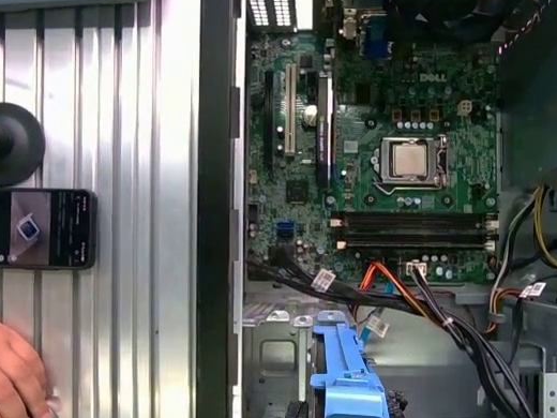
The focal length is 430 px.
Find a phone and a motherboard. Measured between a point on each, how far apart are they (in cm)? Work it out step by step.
Phone: pixel (34, 227), depth ~ 41.5 cm
Motherboard: pixel (373, 151), depth ~ 41.2 cm
Gap across the image ~ 34.2 cm
Depth gap = 41.5 - 41.2 = 0.3 cm
Distance = sqrt(gap across the image**2 + depth gap**2) = sqrt(34.2**2 + 0.3**2) = 34.2 cm
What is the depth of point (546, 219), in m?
0.42
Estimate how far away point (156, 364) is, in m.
0.43
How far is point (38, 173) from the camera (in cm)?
42.8
